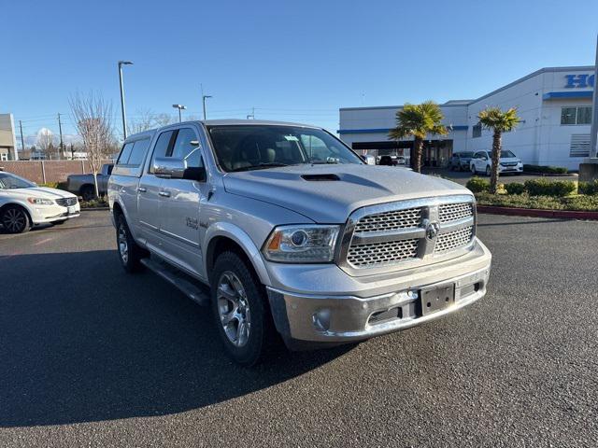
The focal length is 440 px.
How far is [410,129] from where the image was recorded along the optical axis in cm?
2042

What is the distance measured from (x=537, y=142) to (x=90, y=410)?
35165 mm

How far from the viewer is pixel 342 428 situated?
264 centimetres

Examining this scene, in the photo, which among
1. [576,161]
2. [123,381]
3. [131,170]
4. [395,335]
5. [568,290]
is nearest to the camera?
[123,381]

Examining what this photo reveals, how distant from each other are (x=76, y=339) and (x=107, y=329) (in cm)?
31

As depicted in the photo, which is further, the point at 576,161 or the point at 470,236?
the point at 576,161

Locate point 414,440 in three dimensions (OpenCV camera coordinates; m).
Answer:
(0.67, 1.25, 2.52)

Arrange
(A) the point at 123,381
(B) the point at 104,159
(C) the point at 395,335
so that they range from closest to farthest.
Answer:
(A) the point at 123,381 → (C) the point at 395,335 → (B) the point at 104,159

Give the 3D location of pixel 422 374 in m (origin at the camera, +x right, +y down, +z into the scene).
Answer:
(0.92, 1.12, 3.24)

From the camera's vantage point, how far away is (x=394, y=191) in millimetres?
2996

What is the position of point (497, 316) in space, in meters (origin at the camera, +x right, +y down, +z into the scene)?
(1.95, 0.91, 4.28)

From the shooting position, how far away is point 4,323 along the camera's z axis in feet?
15.0

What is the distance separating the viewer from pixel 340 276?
2.74m

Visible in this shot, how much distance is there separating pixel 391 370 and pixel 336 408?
66 cm

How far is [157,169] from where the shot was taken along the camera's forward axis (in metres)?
3.96

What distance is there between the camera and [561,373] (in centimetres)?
318

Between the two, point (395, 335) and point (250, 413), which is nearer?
point (250, 413)

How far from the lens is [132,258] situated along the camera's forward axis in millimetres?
6184

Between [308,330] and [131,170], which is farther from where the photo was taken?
[131,170]

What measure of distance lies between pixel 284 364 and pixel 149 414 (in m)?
1.06

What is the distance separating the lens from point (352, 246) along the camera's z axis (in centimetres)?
282

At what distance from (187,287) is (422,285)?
7.55 ft

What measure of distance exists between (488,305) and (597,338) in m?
1.03
